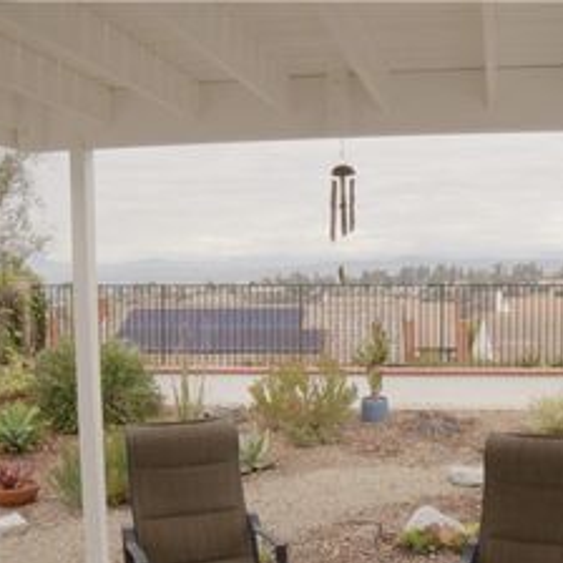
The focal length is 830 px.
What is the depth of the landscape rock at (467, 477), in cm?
706.2
